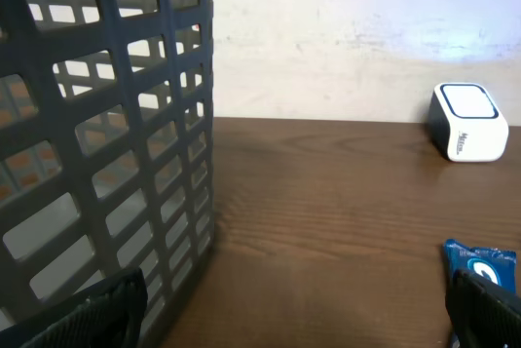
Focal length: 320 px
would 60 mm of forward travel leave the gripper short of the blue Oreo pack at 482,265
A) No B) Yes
B)
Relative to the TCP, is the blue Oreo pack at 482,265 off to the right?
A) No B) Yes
B)
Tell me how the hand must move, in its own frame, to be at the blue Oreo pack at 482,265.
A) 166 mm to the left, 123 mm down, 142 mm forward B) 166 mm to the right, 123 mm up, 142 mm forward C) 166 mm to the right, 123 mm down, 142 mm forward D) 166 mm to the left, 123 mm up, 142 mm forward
C)
